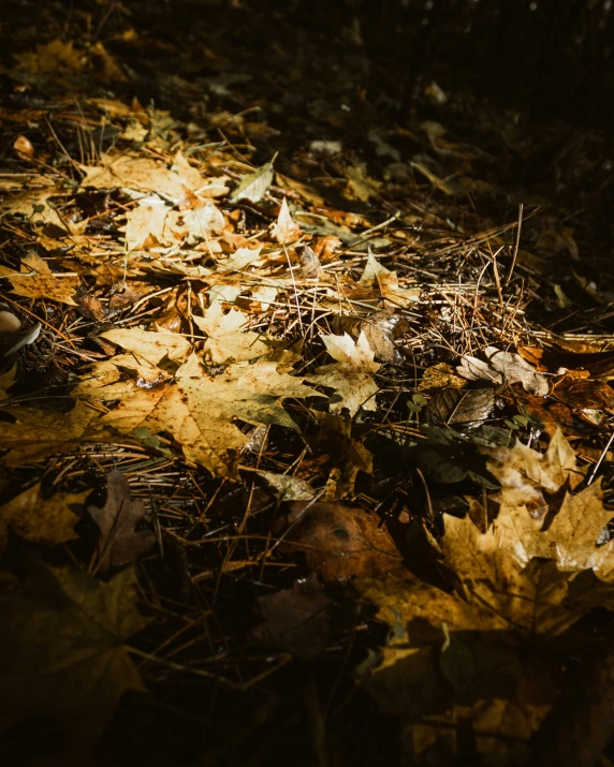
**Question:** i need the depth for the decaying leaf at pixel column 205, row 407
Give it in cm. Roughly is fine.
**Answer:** 32 cm.

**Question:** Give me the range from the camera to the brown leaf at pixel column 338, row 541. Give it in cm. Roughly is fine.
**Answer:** 28 cm.

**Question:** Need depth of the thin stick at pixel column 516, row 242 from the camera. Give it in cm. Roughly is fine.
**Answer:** 49 cm.

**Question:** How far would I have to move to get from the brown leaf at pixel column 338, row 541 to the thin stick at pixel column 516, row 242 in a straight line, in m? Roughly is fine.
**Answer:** 0.36 m.

